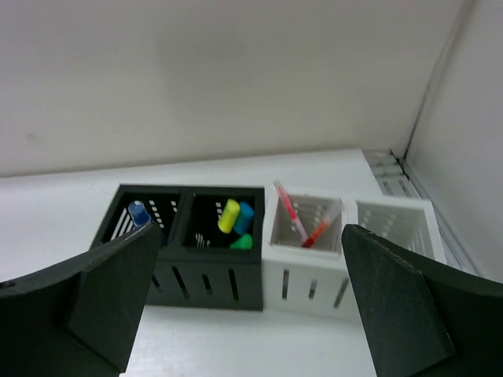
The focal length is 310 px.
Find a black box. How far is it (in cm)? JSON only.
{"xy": [200, 272], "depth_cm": 33.4}
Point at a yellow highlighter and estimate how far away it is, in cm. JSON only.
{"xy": [231, 211], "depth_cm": 36.3}
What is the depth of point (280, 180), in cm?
56.8
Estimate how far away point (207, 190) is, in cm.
38.1
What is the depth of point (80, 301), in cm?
8.4
